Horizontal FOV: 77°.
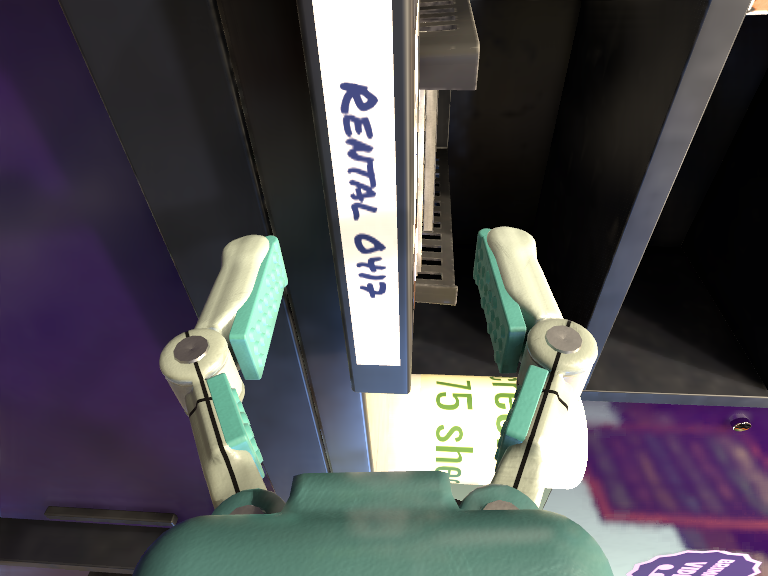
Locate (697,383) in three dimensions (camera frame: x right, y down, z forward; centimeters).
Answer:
(43.6, 13.3, 67.0)

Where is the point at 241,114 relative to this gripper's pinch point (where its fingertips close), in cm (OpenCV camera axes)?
(-4.4, -5.2, 3.5)

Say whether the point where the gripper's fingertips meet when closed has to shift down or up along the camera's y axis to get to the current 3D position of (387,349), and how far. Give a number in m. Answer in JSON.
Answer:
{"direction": "down", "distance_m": 0.027}

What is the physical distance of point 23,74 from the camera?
0.627ft

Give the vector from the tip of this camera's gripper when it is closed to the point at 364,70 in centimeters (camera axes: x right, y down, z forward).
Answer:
(-0.3, -4.7, -0.8)

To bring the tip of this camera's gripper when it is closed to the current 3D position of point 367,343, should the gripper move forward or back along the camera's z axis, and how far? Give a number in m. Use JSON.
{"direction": "forward", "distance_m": 0.059}

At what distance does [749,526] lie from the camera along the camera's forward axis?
94.8 cm

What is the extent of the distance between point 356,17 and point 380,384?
0.444 ft

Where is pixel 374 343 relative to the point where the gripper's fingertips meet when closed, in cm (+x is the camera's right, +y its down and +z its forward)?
(-0.2, 2.4, 5.9)

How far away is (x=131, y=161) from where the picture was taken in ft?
0.551

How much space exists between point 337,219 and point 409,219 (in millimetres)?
21

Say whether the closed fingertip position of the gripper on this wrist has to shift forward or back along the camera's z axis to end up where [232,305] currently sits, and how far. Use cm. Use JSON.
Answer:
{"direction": "back", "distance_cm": 1.8}

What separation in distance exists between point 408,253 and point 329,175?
1.38 inches

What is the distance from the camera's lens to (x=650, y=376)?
68.1 cm

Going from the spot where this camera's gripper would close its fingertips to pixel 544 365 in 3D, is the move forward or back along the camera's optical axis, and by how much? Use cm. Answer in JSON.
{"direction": "back", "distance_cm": 3.1}

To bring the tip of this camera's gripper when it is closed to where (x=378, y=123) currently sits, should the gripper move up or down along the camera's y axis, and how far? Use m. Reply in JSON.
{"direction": "up", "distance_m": 0.037}

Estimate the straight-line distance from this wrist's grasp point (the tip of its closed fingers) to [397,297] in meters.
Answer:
0.043

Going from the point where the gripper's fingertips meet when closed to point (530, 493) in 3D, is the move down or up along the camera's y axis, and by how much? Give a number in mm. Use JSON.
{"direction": "down", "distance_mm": 36}

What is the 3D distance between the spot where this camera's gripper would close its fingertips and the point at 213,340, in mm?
43

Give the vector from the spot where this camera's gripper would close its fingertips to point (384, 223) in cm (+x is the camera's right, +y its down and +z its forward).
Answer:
(0.1, -1.5, 2.1)
